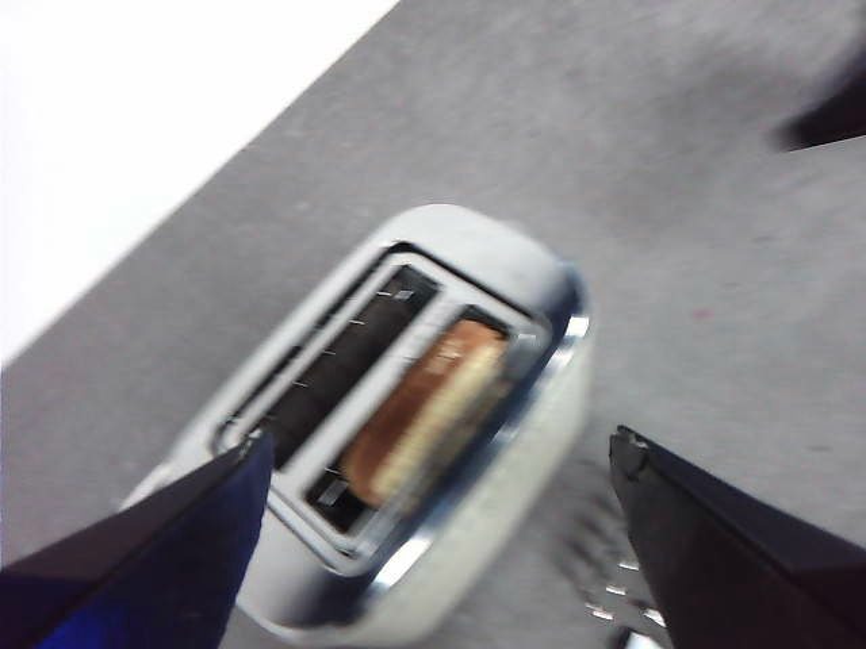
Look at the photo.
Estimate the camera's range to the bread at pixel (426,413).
About 11.2 inches

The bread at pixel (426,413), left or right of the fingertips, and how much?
0.3 inches to the left

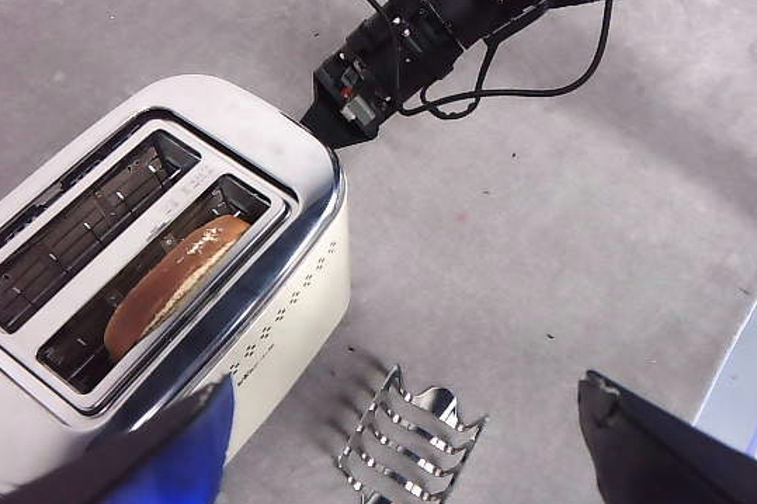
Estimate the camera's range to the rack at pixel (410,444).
About 19.1 inches

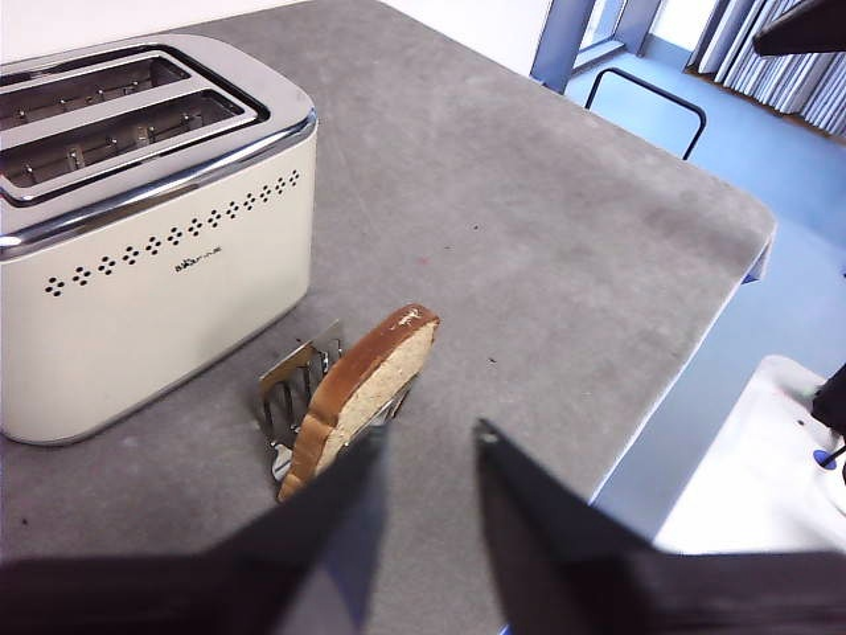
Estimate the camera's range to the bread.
About 12.8 inches

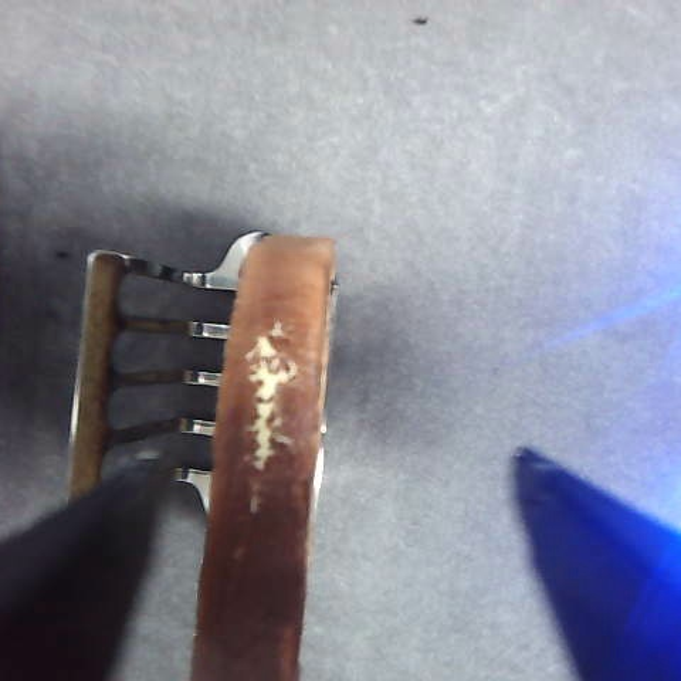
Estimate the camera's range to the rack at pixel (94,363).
About 9.1 inches

